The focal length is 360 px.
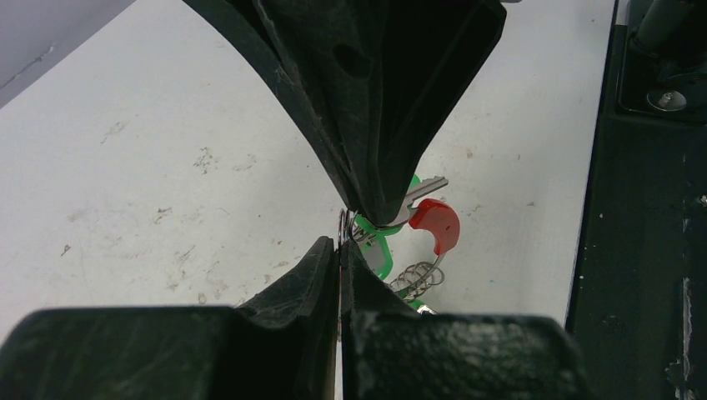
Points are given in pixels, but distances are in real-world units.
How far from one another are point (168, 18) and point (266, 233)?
1.452ft

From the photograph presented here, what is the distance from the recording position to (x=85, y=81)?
0.490 metres

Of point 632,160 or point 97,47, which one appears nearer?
point 632,160

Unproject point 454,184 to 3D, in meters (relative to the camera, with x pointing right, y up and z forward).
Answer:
(0.091, 0.018, 0.317)

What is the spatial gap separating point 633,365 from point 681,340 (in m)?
0.037

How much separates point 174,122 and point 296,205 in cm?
20.3

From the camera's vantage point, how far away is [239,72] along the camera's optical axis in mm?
451

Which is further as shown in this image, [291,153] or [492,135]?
[291,153]

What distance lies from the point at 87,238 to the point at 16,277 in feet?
0.221

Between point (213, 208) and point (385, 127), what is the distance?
276 millimetres

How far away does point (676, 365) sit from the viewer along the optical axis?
0.223m

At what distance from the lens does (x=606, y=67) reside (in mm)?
370

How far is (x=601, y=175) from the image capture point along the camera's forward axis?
302mm

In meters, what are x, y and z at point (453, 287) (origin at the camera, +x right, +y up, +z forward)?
(0.076, -0.062, 0.269)

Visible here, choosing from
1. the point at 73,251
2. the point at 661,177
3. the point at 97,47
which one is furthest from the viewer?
the point at 97,47

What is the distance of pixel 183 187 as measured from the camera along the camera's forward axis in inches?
14.21

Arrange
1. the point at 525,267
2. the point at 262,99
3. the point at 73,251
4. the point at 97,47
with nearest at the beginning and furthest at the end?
the point at 525,267 < the point at 73,251 < the point at 262,99 < the point at 97,47

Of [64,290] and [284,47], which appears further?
[64,290]

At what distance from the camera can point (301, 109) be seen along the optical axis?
0.099 meters

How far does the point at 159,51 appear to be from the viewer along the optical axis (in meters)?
0.504

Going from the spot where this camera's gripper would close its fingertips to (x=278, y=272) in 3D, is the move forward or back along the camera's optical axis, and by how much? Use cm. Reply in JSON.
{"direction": "forward", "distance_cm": 14.7}

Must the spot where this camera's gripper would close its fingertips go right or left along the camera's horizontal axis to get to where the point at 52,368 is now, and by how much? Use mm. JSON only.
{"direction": "left", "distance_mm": 20}

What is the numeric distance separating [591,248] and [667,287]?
0.166 ft

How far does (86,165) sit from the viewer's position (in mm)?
398

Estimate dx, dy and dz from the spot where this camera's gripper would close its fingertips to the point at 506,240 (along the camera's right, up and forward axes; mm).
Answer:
(127, -11, 133)

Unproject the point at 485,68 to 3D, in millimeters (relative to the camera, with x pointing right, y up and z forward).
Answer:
(147, 148, 392)

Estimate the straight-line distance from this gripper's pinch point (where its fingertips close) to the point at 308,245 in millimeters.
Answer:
160
